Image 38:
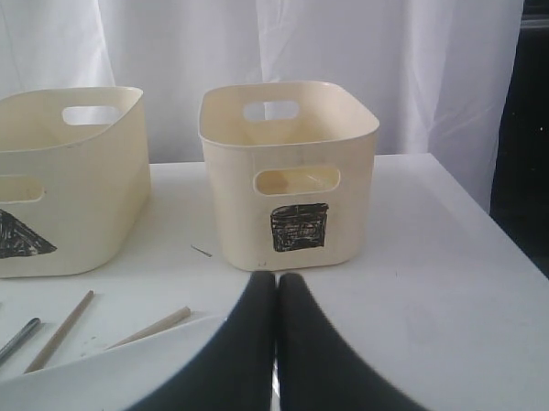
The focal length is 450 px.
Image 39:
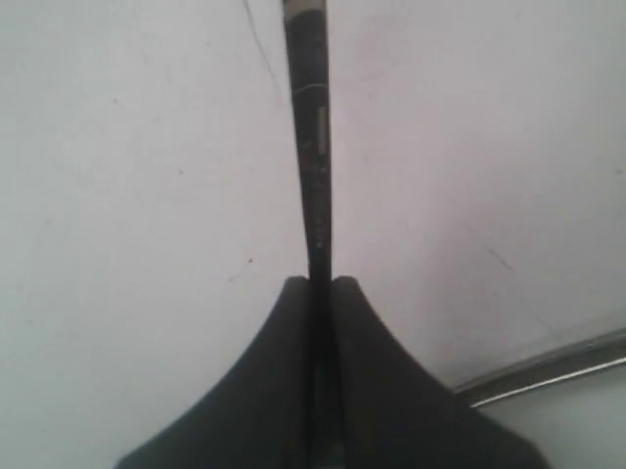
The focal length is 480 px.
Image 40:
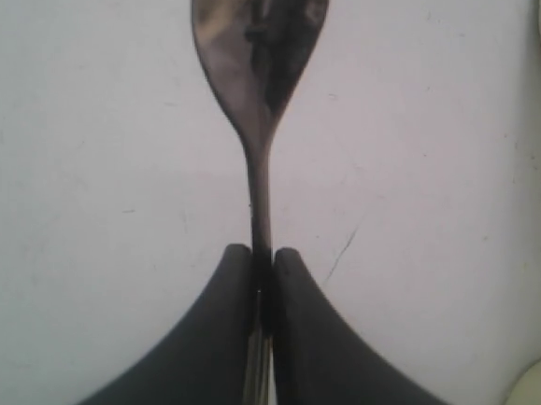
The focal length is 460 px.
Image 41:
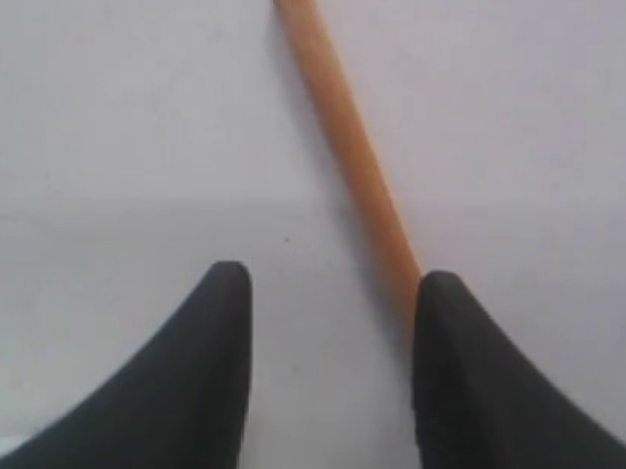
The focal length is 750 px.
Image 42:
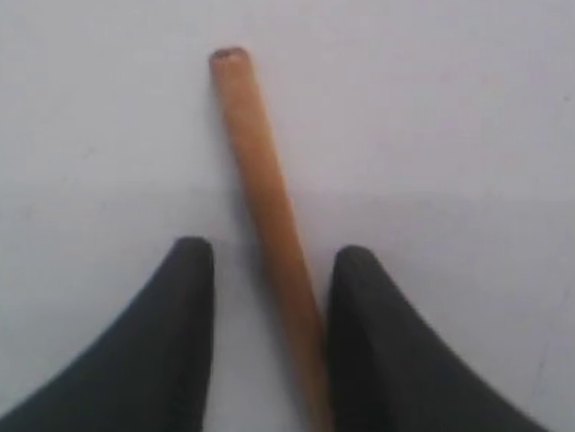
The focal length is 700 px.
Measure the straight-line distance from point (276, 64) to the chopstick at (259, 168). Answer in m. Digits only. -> 0.018
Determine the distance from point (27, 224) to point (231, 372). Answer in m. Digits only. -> 0.047
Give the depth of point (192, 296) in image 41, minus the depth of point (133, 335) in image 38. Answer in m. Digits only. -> -0.264
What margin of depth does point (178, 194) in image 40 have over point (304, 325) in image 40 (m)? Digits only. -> 0.097
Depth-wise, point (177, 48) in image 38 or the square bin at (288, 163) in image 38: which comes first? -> square bin at (288, 163) in image 38
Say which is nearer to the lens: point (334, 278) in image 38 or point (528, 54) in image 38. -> point (334, 278) in image 38
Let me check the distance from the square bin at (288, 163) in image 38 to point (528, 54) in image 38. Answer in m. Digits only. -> 1.028
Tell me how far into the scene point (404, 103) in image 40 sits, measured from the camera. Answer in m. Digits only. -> 0.215
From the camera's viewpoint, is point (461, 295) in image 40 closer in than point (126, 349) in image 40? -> No
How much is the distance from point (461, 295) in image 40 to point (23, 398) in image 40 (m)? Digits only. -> 0.185
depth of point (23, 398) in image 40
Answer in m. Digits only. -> 0.165
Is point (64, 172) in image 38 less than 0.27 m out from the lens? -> No
